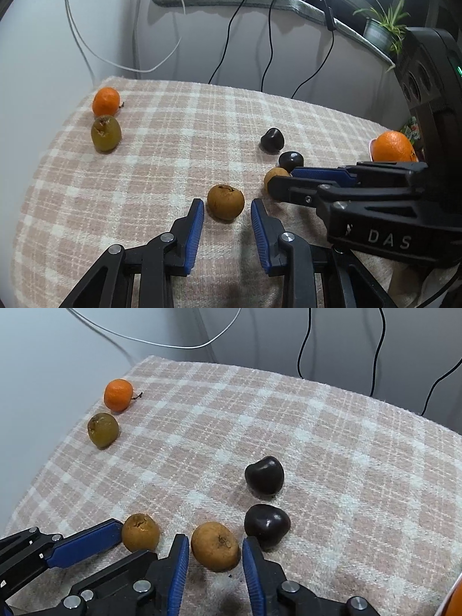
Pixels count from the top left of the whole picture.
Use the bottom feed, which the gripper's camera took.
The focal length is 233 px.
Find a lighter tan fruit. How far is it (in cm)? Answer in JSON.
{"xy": [215, 546], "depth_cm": 12.0}
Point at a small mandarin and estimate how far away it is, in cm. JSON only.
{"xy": [118, 394], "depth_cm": 22.8}
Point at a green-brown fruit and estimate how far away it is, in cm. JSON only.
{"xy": [102, 429], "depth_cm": 20.6}
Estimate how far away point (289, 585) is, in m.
0.078
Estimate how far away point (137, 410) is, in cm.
23.9
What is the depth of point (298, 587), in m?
0.075
